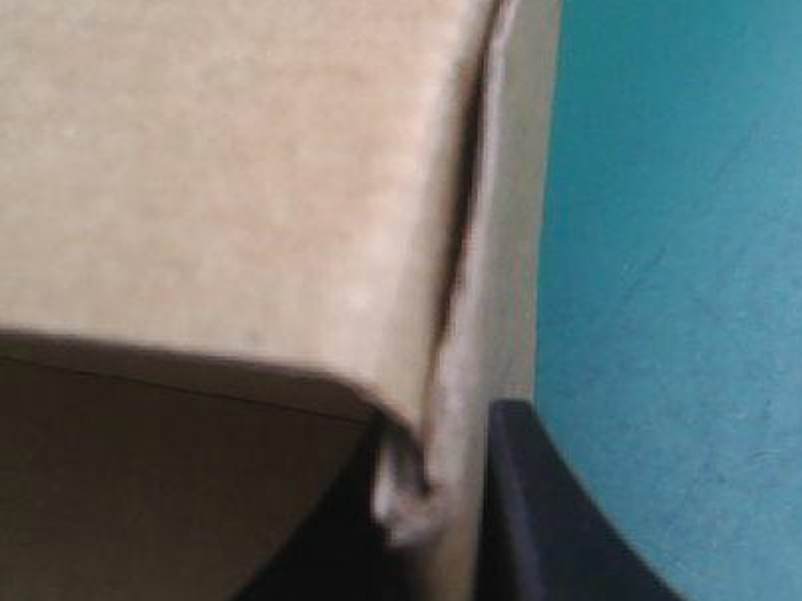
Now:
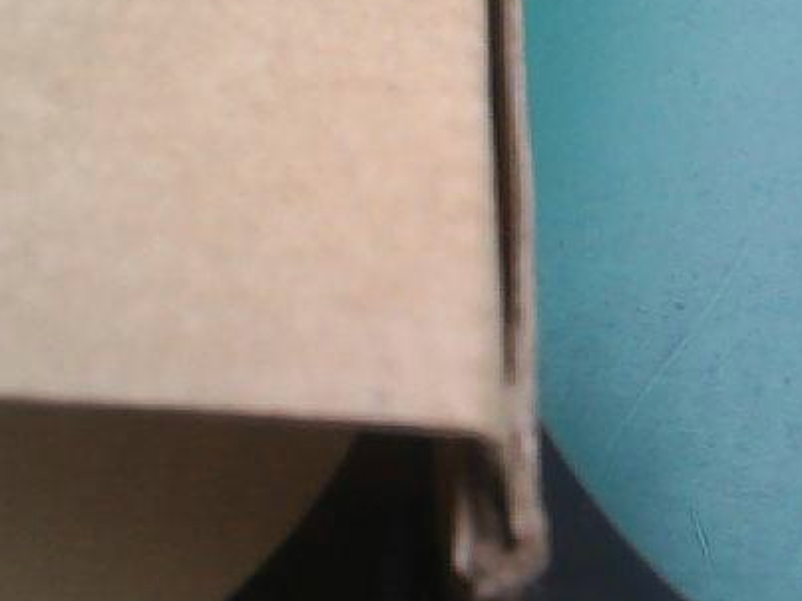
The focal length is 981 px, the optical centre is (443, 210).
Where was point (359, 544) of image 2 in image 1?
on the gripper
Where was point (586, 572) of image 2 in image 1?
on the gripper
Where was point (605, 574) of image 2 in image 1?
on the gripper
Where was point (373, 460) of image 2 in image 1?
on the gripper
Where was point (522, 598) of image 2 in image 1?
on the gripper
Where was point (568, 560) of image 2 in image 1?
on the gripper
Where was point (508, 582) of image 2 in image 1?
on the gripper
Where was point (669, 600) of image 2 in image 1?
on the gripper
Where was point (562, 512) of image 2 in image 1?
on the gripper
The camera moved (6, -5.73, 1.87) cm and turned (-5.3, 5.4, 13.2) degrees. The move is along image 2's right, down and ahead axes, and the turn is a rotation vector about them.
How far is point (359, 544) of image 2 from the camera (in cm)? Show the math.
Match in image 1: it moves with the camera, so can't triangulate
Depth by eye: about 8.5 cm
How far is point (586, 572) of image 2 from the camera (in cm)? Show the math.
Match in image 1: it moves with the camera, so can't triangulate
Depth by eye: about 8.1 cm
